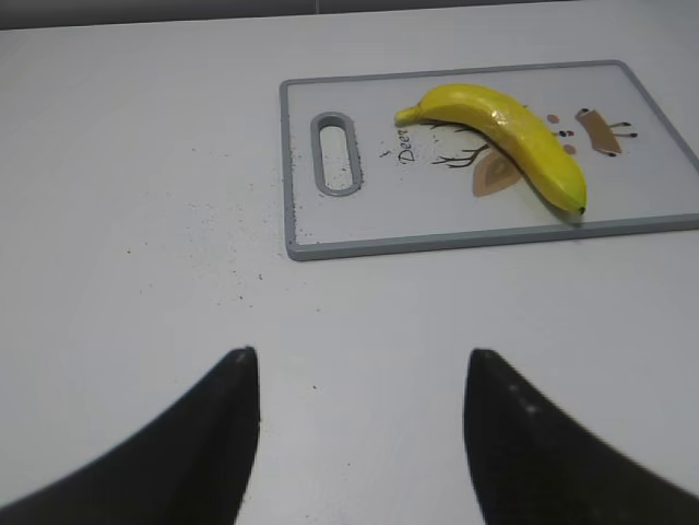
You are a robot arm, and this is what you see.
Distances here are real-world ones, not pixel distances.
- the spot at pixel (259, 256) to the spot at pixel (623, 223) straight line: 11 inches
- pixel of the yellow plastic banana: (508, 136)
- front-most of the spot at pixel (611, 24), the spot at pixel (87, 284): The spot at pixel (87, 284)
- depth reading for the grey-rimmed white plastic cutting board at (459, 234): 17 inches
